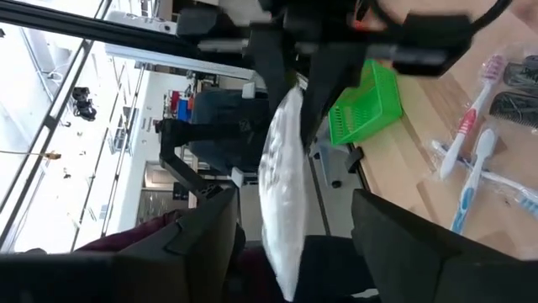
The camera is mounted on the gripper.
* **fingers to the dark comb at <514, 106> forward along the tool axis (metres):** 0.21
* **the dark comb at <514, 106> side relative to gripper (left/right):** right
